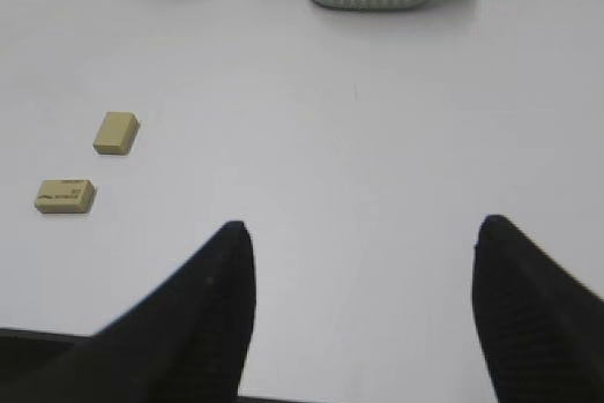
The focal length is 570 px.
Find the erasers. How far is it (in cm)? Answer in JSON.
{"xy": [65, 196], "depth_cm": 38.6}
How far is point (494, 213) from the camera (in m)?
0.39
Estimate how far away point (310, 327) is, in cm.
34.1
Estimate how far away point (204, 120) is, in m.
0.44
